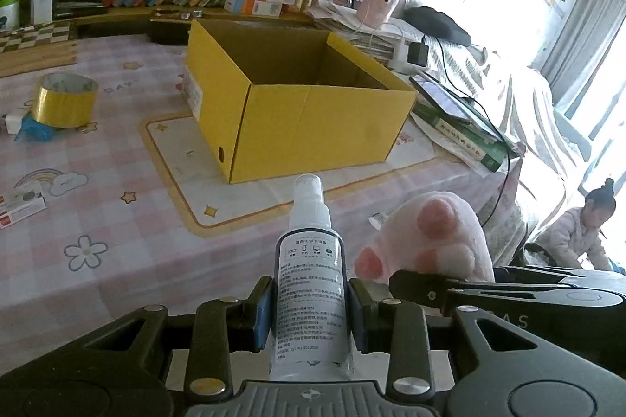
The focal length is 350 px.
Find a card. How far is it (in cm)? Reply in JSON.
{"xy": [20, 208], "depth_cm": 24.2}
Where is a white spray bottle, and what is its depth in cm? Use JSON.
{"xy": [308, 293], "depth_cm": 12.3}
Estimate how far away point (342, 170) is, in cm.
44.6
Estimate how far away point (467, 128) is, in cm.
63.4
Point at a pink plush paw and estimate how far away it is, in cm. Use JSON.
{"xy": [438, 234], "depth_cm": 18.8}
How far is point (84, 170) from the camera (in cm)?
31.4
